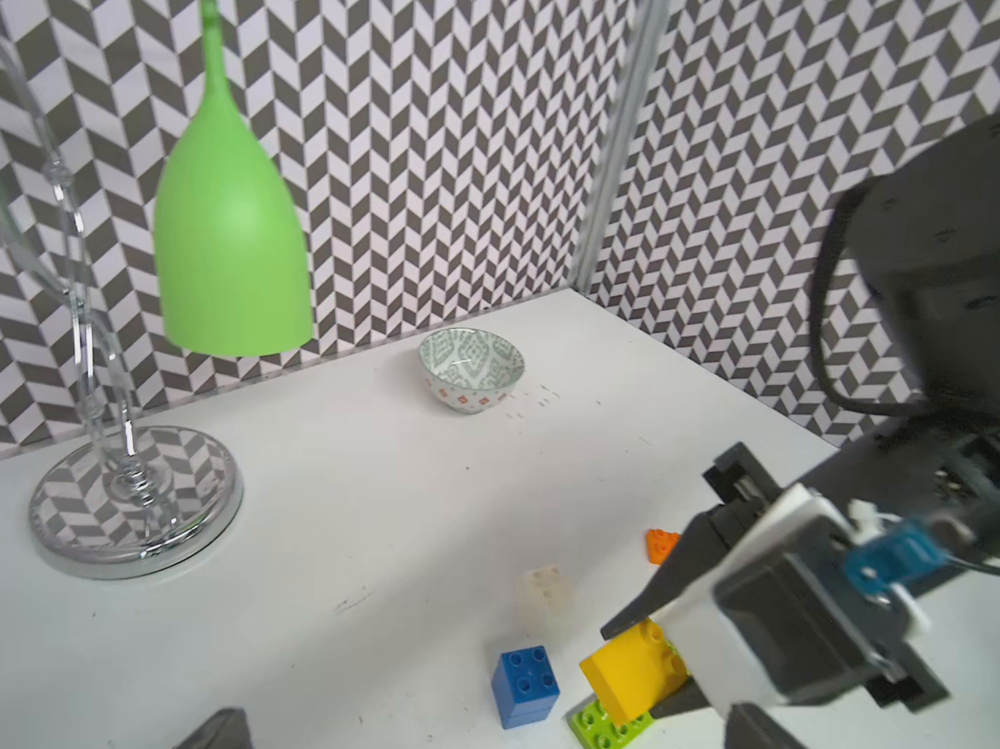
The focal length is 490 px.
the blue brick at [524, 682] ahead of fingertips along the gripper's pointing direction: 14.6 cm.
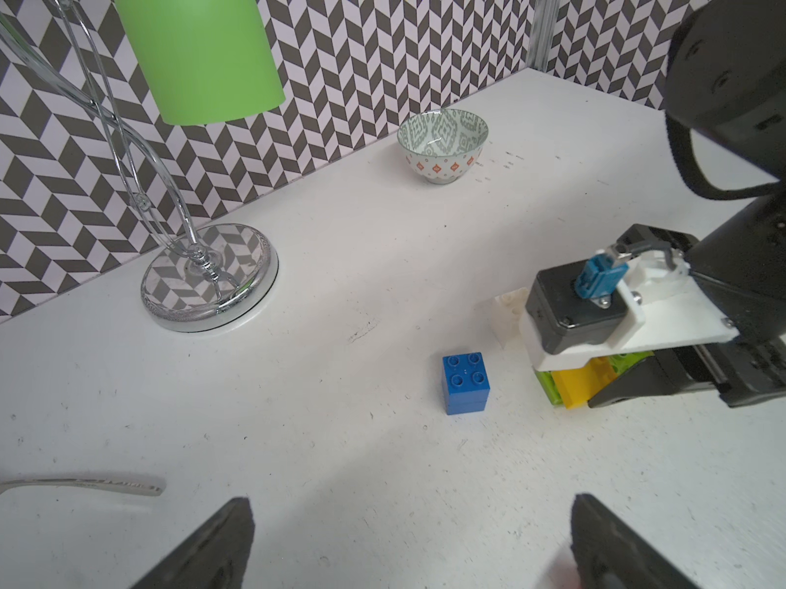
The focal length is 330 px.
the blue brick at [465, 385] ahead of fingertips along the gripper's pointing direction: 13.6 cm.
